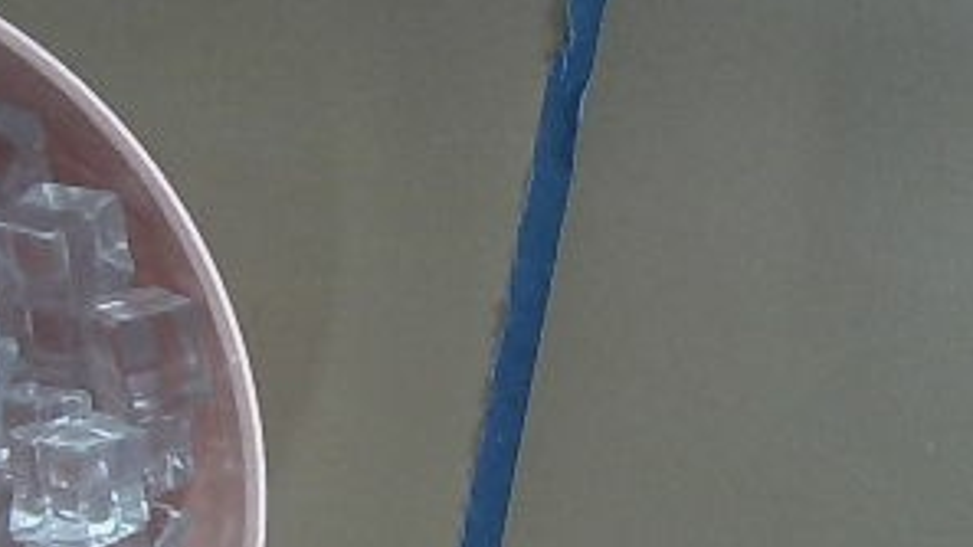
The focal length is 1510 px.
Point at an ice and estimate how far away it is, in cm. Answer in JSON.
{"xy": [73, 463], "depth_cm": 32.1}
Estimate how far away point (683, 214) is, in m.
0.367
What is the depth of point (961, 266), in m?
0.369
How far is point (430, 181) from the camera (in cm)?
36.5
